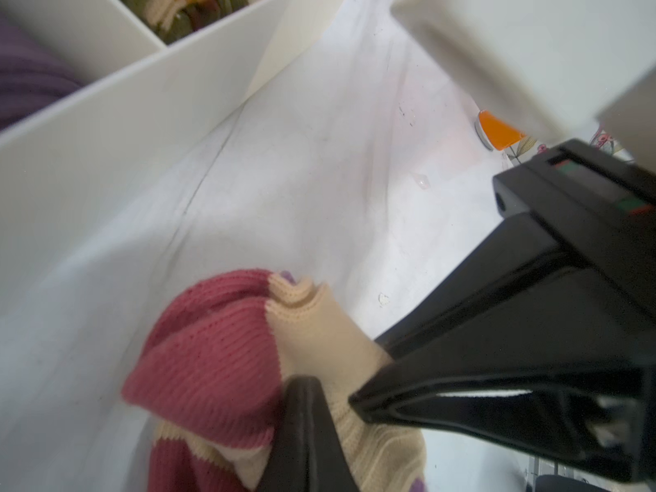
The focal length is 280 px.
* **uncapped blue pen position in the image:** Not in view
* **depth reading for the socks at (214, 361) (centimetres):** 6.7
